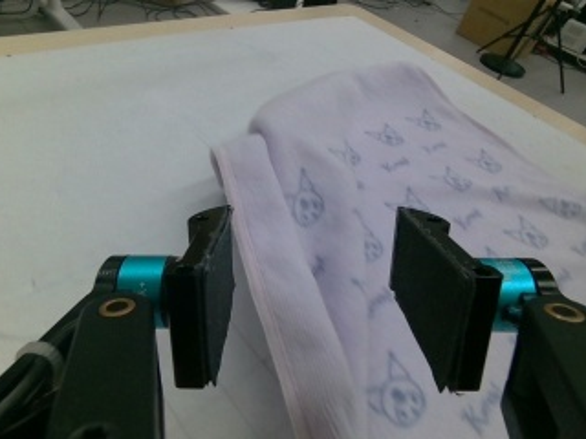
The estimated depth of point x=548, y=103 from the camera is 224 cm.
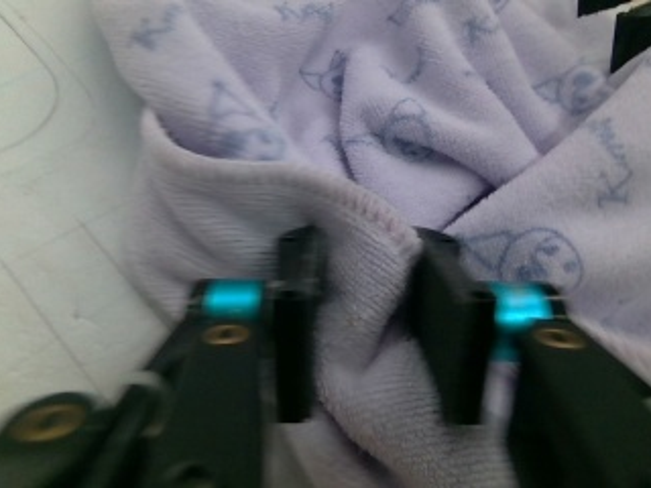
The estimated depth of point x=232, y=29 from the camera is 12 cm.
